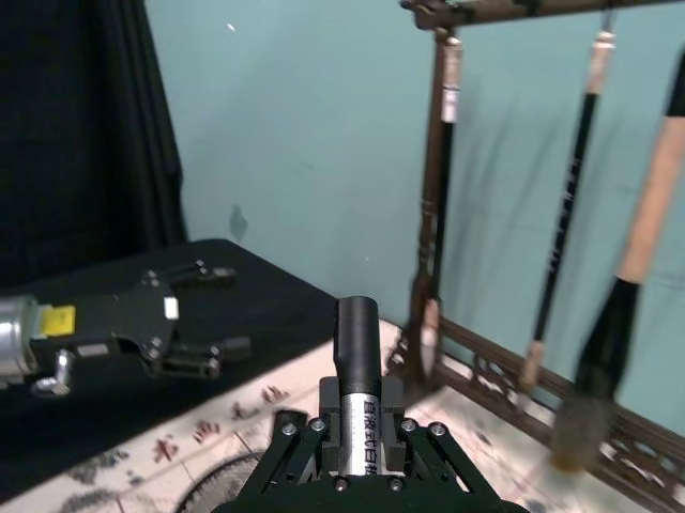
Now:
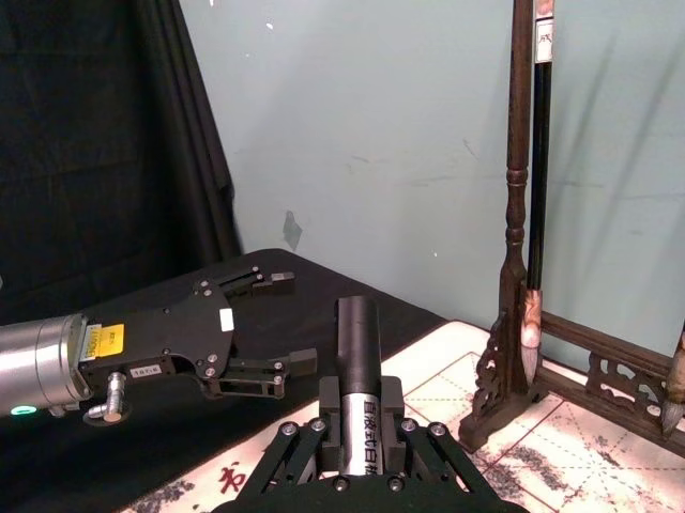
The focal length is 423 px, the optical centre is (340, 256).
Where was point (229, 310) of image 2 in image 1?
[174, 300]
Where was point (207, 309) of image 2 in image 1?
[153, 297]
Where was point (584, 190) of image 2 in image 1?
[487, 218]
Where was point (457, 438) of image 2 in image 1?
hidden
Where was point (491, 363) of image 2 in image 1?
[398, 357]
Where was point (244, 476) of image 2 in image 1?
[177, 448]
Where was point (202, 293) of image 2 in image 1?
[150, 283]
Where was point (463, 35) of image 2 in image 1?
[402, 72]
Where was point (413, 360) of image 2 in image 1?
hidden
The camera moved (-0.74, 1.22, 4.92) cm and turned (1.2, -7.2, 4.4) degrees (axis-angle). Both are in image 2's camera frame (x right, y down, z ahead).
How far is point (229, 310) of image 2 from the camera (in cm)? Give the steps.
Same point in image 1: (174, 300)
Lens distortion: small
With the camera's turn undone = (174, 300) rotated by (-1.2, 7.2, -4.4) degrees = (236, 317)
Parallax in x = 236 − 229 = 7 px, too small to triangulate
Depth by eye ≈ 29.3 cm
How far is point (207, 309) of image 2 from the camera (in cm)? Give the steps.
Same point in image 1: (153, 297)
Lens distortion: small
With the camera's turn undone = (153, 297) rotated by (-1.2, 7.2, -4.4) degrees = (217, 316)
Parallax in x = 217 − 207 = 10 px
Pixels from centre = 217 − 340 = -123 px
Depth = (focal length × move right − pixels from centre × move ahead) / parallax = (423 × (-0.74) − (-123) × 4.92) / 10 = (-313.02 − (-605.16)) / 10 = 292.14 / 10 = 29.2 cm
